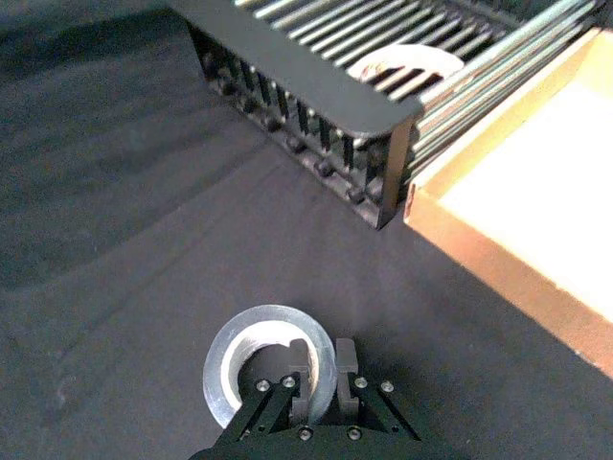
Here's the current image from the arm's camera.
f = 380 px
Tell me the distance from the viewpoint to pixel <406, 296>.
0.213 metres
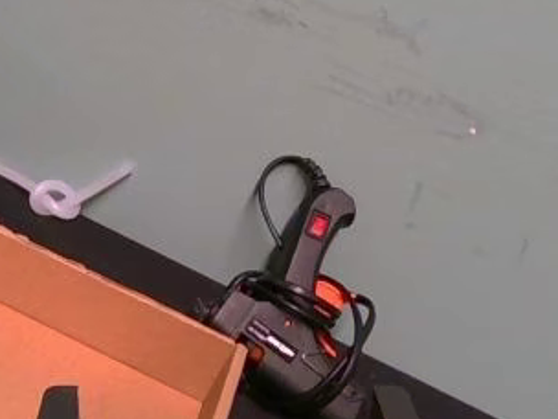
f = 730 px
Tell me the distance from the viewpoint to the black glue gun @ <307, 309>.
0.364 metres
